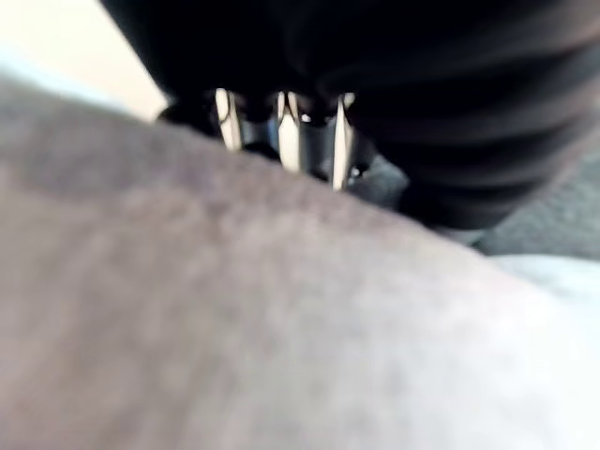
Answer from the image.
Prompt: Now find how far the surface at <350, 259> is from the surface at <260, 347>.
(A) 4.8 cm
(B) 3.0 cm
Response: B

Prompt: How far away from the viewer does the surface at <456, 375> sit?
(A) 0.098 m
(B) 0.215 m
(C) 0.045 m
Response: C

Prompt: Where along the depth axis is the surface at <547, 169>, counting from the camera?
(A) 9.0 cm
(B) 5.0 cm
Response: B

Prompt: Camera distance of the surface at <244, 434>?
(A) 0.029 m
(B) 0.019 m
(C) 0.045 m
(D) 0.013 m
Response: C

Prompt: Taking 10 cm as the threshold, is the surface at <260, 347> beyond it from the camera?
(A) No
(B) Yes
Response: A

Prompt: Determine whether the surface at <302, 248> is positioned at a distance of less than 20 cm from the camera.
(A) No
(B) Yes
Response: B

